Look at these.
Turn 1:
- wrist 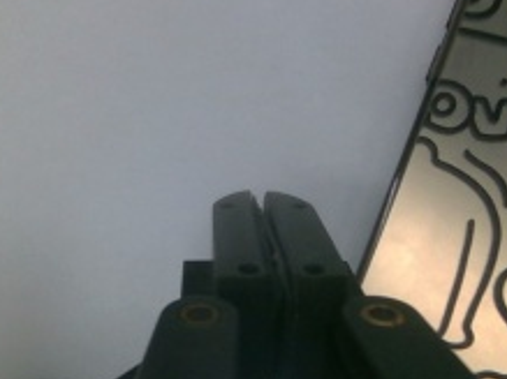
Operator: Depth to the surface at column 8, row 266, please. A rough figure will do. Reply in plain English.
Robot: The range from the camera to the surface at column 8, row 266 is 0.14 metres.
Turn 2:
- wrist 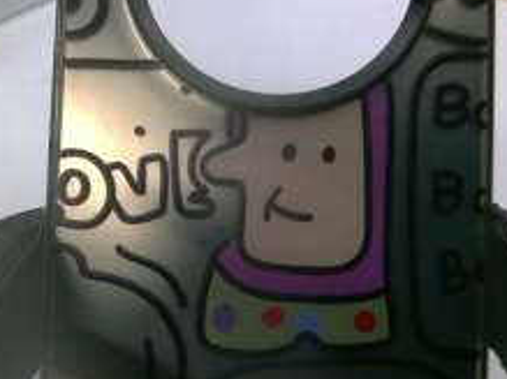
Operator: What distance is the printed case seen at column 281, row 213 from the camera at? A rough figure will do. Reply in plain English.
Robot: Seen from the camera, the printed case seen at column 281, row 213 lies at a depth of 0.08 metres.
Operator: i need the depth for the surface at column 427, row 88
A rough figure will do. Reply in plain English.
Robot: The camera depth at the surface at column 427, row 88 is 0.08 metres.
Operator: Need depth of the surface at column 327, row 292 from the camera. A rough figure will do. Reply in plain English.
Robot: The camera is separated from the surface at column 327, row 292 by 0.08 metres.
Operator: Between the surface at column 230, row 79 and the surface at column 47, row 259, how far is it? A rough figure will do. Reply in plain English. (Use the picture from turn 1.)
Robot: From the surface at column 47, row 259 to the surface at column 230, row 79 it is 0.07 metres.
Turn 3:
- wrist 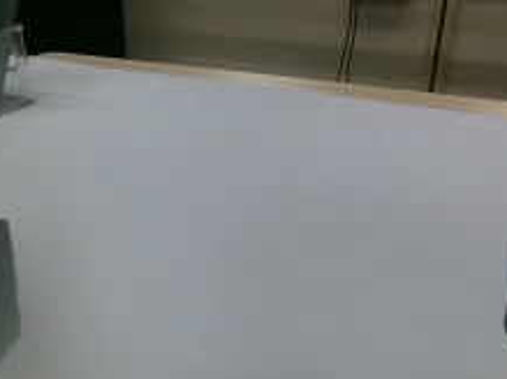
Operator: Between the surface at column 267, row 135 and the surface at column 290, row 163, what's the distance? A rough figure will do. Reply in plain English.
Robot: As the crow flies, the surface at column 267, row 135 to the surface at column 290, row 163 is 0.05 metres.
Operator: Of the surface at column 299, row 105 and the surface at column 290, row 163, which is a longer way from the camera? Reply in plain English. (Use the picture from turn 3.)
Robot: When the surface at column 299, row 105 and the surface at column 290, row 163 are compared by camera distance, the farther is the surface at column 299, row 105.
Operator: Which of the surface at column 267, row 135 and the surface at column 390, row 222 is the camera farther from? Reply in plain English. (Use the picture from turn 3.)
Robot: In terms of distance to the camera, between the surface at column 267, row 135 and the surface at column 390, row 222 the larger belongs to the surface at column 267, row 135.
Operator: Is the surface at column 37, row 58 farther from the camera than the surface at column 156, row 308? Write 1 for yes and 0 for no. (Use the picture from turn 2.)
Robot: 1
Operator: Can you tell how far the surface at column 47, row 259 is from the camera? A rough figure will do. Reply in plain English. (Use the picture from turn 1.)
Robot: The range from the camera to the surface at column 47, row 259 is 0.14 metres.
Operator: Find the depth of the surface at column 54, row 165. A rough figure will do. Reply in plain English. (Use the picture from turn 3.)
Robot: From where the picture was taken, the surface at column 54, row 165 is about 0.36 metres away.
